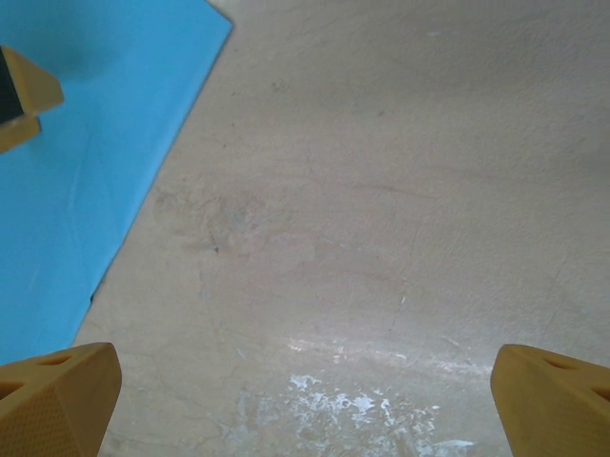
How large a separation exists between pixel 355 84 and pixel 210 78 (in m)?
0.089

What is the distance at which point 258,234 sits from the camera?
0.712 ft

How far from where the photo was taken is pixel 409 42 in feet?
0.542

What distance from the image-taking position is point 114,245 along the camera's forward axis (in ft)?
0.911

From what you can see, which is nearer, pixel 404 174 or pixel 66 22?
pixel 404 174

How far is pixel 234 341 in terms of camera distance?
0.238 m

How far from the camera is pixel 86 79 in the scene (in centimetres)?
26.5

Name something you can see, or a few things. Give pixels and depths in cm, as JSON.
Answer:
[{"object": "table", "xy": [400, 190], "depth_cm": 17.7}]

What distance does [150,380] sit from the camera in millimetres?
282

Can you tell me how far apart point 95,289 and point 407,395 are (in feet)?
0.805

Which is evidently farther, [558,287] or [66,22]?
[66,22]

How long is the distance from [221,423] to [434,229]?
194mm

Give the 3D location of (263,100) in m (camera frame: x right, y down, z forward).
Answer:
(-0.021, -0.068, 0.203)

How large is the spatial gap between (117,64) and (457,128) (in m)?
0.220

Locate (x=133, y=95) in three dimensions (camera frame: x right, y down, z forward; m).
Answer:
(-0.111, -0.086, 0.246)

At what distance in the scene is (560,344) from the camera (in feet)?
0.510

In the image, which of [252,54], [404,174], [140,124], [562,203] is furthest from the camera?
[140,124]

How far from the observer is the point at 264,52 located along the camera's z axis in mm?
198
